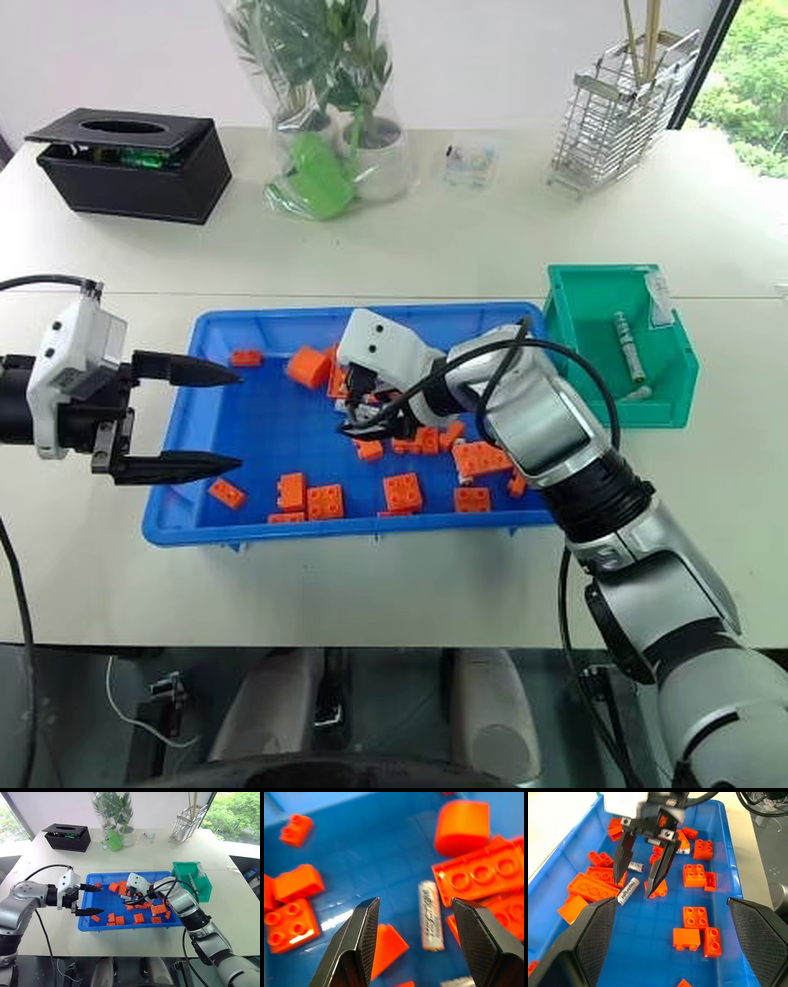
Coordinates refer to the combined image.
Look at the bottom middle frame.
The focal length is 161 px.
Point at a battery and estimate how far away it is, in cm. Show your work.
Position in the image: (431, 914)
Edges: (427, 880), (433, 950)
Apparent size = √((433 - 427)² + (950 - 880)²) = 70 px
Actual size ≈ 5.3 cm
Distance = focal length × actual size / apparent size = 161 × 5.3 / 70 = 12.2 cm
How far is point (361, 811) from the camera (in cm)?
16.8
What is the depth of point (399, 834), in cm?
15.5
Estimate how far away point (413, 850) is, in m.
0.15
